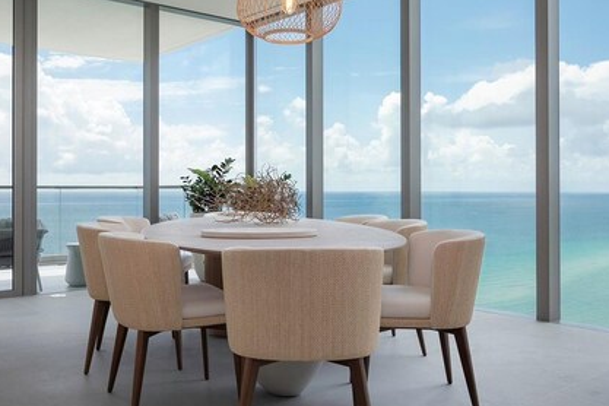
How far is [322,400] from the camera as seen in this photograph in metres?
2.72

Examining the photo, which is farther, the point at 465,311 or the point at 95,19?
the point at 95,19

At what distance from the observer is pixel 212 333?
408 centimetres

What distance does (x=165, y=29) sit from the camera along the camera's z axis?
6.40 m

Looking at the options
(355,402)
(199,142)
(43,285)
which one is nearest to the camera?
(355,402)

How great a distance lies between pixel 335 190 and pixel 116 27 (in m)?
2.87

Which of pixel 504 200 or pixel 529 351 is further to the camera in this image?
pixel 504 200

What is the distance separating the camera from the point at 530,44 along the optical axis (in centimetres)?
1138

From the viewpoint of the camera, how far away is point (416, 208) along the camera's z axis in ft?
17.9

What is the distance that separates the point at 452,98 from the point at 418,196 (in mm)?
7609

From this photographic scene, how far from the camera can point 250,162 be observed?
6.95 m

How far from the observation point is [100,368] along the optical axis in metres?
3.20

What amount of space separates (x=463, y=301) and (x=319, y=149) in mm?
4030

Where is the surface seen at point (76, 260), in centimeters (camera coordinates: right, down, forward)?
(-216, 55, 569)

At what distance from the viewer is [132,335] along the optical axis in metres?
4.06

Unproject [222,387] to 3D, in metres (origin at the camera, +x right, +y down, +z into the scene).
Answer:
(-0.39, 0.88, 2.92)

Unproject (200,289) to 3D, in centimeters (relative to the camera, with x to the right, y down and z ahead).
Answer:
(-48, 40, 283)

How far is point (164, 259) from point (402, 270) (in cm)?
157

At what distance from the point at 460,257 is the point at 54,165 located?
14.0 ft

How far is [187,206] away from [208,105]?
3.80ft

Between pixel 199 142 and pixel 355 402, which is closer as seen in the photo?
pixel 355 402

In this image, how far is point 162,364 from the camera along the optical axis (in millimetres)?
3319

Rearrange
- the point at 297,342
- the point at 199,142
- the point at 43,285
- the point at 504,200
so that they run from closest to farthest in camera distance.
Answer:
the point at 297,342 → the point at 43,285 → the point at 199,142 → the point at 504,200
